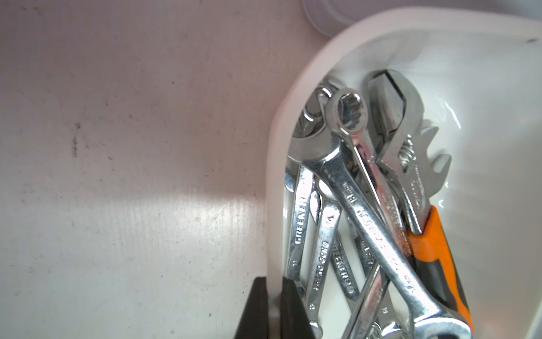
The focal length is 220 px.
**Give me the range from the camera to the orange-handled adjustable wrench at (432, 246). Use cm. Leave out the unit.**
12.9

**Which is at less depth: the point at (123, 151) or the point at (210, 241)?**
point at (123, 151)

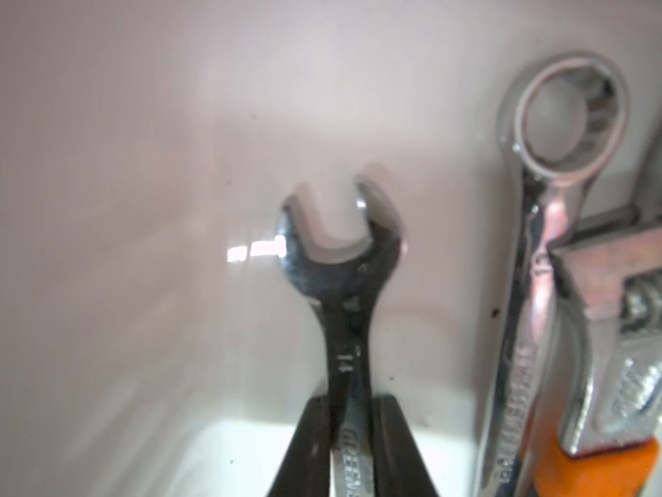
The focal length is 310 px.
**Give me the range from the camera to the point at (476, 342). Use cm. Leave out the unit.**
9.1

